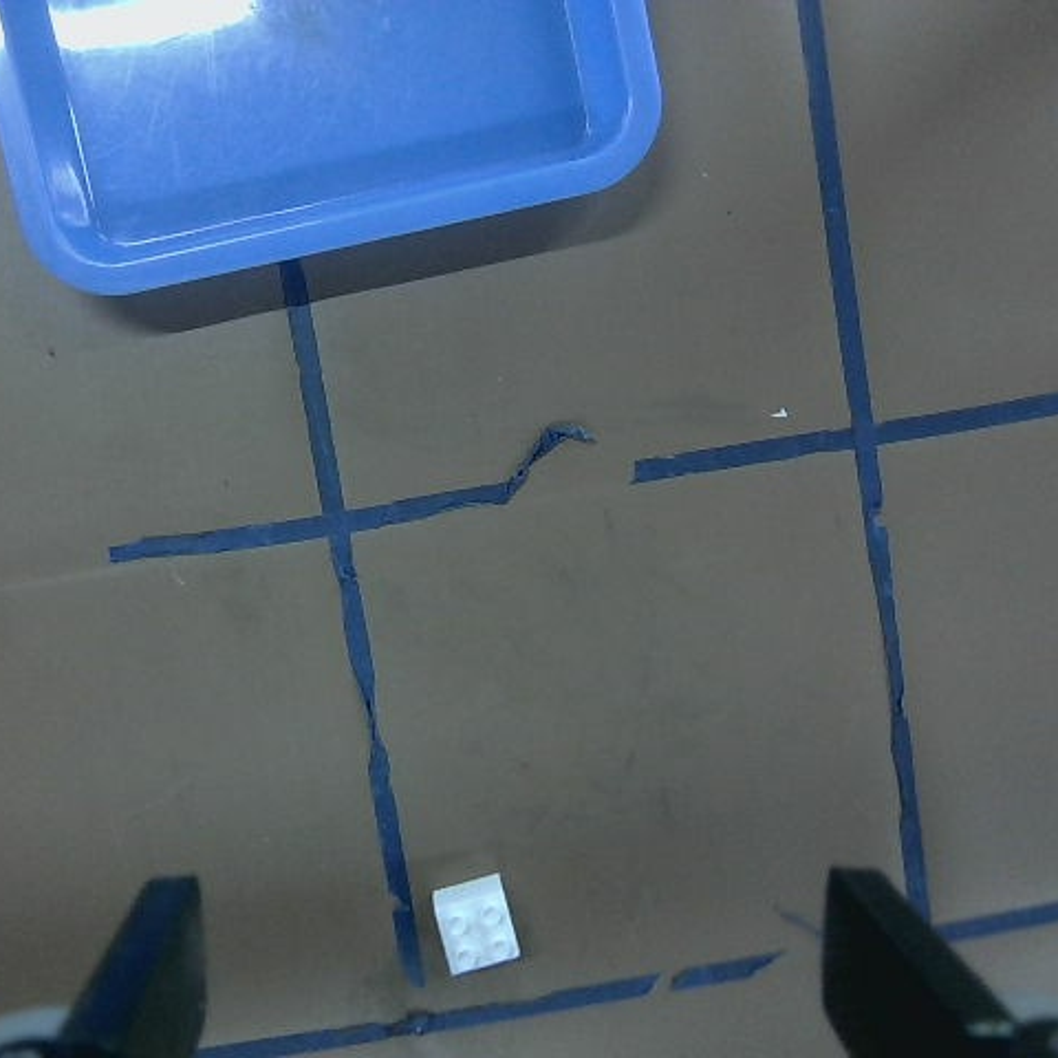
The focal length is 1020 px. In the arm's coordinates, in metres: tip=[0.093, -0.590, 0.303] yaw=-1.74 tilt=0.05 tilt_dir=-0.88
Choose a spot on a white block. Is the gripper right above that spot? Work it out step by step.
White block: at (474, 915)
Spot straight below the gripper: (440, 620)
Offset right in the image ≈ 0.012 m
Offset up in the image ≈ -0.130 m
Image right, in the arm's axes = (cos(yaw), sin(yaw)) = (cos(-1.74), sin(-1.74)) = (-0.168, -0.986)
Image up, in the arm's axes = (-sin(yaw), cos(yaw)) = (0.986, -0.168)
Move = offset right × image right + offset up × image up = 0.012 × (-0.168, -0.986) + (-0.130) × (0.986, -0.168) = (-0.130, 0.010) m
Target = tip + move = (0.093, -0.590) + (-0.130, 0.010) = (-0.037, -0.580) m
Length of the move = √((-0.130)² + 0.010²) = 0.130 m
Lined up (within 0.02 m)? 0.130 ≥ 0.02, so no
